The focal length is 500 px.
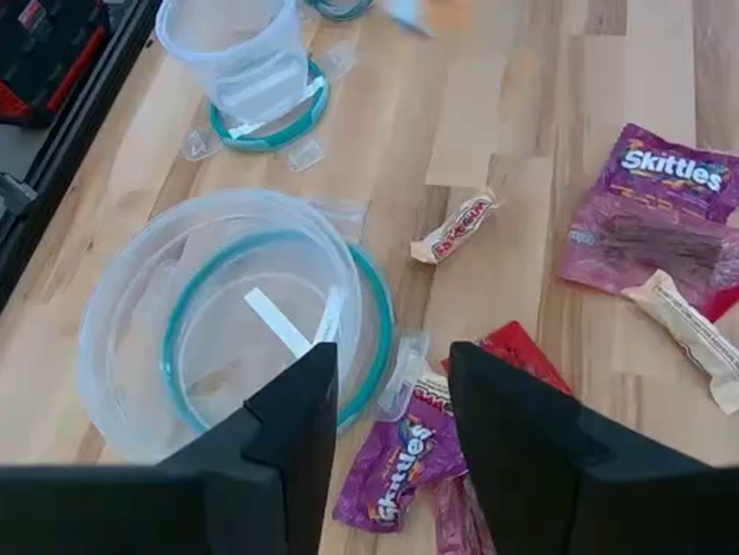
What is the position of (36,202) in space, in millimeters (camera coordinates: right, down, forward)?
(-292, -65, 423)

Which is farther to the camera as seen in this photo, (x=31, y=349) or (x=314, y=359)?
(x=31, y=349)

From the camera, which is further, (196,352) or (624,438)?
(196,352)

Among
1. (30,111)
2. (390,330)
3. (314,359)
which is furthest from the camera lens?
(30,111)

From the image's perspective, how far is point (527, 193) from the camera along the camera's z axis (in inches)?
14.25

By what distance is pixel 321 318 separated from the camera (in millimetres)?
348

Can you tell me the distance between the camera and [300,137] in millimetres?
421

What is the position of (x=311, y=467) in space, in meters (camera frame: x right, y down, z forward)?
(-0.009, 0.028, 0.073)

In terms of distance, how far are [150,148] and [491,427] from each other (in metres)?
0.448

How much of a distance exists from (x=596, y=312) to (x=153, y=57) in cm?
47.6

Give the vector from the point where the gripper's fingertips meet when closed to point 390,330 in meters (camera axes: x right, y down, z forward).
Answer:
(0.007, 0.015, 0.216)

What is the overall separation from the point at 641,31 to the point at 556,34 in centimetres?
6.5

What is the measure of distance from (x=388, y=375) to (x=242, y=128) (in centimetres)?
24.8

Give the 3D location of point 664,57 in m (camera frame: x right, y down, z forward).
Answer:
(0.229, -0.170, 0.392)

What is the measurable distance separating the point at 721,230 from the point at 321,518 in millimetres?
334

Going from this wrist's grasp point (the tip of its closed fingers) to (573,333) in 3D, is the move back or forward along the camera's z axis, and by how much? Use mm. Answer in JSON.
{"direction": "forward", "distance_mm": 207}

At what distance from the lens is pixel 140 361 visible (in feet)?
1.205

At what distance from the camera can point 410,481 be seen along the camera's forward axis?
0.925ft

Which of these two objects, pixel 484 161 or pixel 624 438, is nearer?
pixel 624 438

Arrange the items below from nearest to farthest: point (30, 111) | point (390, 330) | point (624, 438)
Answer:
point (624, 438)
point (390, 330)
point (30, 111)

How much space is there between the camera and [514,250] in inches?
13.57

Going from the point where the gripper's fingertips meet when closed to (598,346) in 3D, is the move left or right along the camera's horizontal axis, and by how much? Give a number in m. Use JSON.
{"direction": "right", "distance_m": 0.135}

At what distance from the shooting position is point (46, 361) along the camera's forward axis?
1.236 feet

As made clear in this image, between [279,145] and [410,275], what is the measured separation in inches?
6.45

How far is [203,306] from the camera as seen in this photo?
36.6 cm

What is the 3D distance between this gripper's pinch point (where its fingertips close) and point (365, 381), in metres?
0.209

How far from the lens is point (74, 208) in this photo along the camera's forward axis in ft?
1.422
